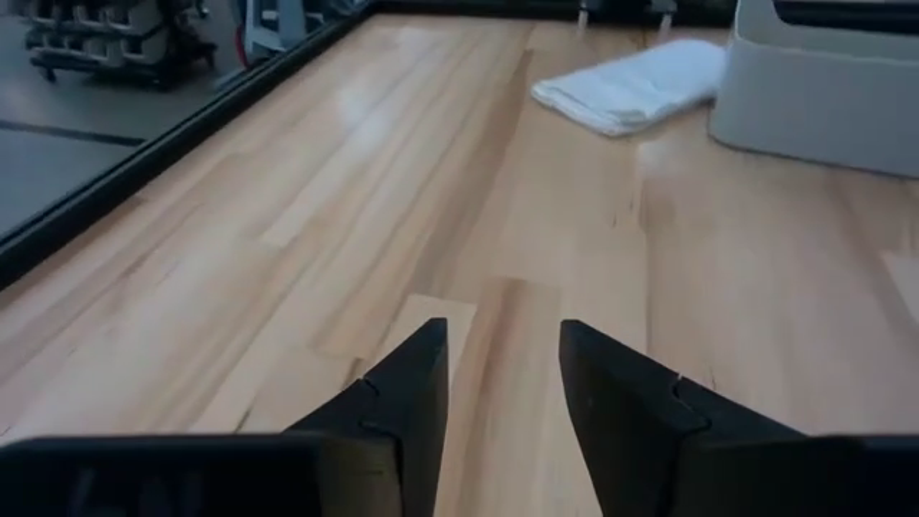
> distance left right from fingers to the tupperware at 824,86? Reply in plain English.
24.6 cm to the right to line up with the tupperware at 824,86.
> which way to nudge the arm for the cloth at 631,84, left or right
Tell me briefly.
Going by the photo, right.
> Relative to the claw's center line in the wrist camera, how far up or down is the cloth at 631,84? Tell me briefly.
Roughly 6.5 cm up.
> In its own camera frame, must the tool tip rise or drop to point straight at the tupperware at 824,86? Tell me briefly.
Up, in its own frame.
